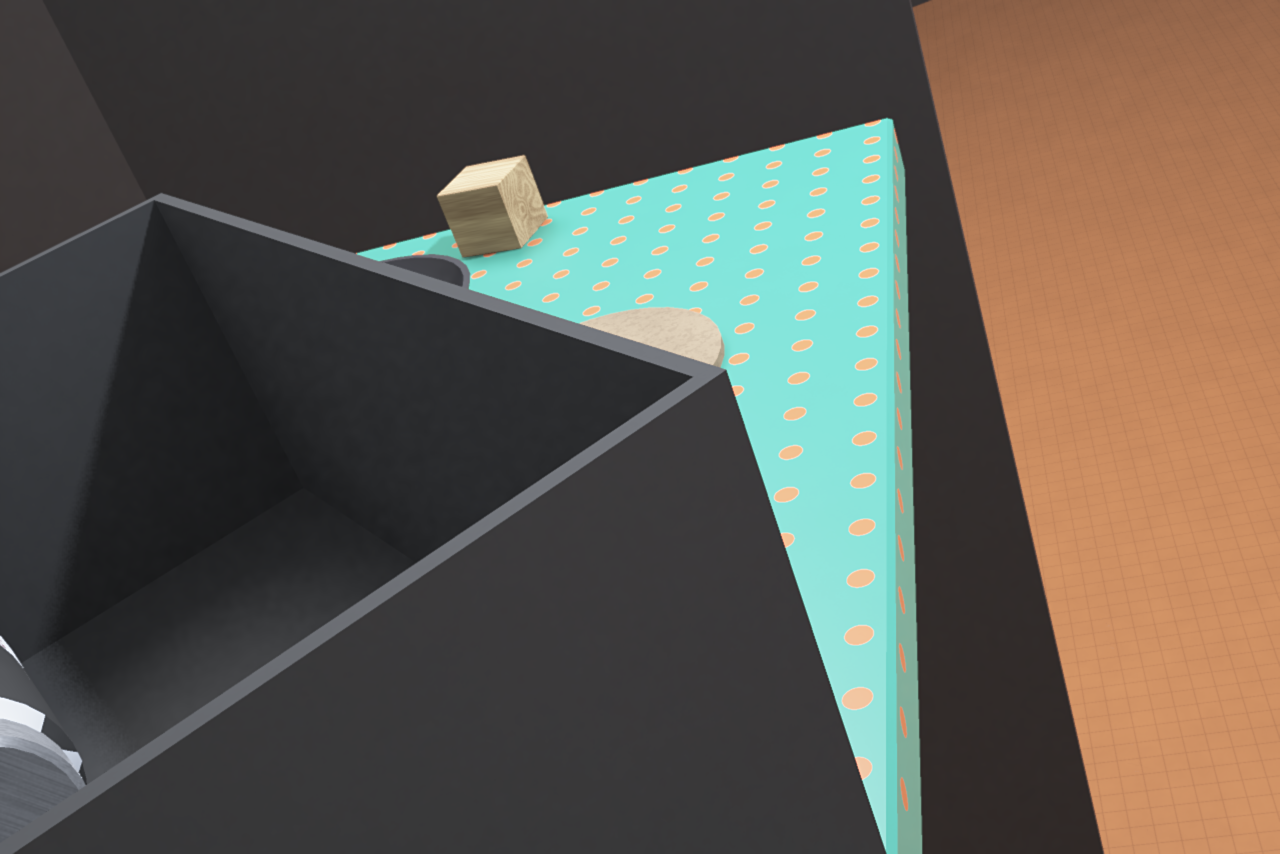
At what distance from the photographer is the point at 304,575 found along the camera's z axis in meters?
0.466

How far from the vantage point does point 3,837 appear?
33.8cm

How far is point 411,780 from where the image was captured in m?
0.218

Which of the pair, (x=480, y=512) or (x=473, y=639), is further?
(x=480, y=512)

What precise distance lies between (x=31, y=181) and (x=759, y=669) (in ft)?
13.056

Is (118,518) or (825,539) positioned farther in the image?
(118,518)

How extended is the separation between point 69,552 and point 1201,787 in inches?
49.34

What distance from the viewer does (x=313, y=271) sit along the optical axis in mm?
372

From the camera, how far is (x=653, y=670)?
242 mm

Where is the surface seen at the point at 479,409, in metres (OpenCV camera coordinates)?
(-0.037, -0.004, 0.329)

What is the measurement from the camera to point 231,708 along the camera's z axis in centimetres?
19.8

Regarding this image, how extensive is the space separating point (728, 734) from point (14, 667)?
225 mm

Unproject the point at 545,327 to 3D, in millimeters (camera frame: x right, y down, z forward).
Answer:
(-18, -19, 275)

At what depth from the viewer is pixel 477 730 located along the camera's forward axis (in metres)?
0.224

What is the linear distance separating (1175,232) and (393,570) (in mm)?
2239

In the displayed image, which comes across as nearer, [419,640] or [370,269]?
[419,640]

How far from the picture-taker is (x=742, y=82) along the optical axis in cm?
87.6

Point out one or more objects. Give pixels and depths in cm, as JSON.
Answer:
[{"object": "cube", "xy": [493, 207], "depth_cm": 66.4}]
